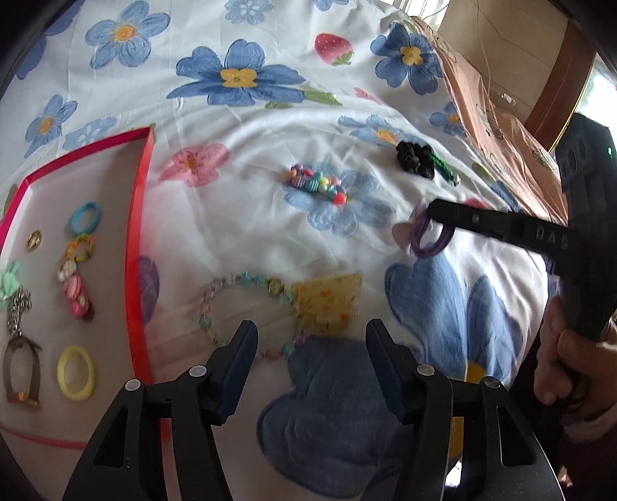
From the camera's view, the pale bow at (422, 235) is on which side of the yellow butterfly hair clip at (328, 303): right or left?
Right
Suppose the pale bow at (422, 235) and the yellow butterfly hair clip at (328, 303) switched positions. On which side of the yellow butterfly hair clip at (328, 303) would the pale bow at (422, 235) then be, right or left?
Left
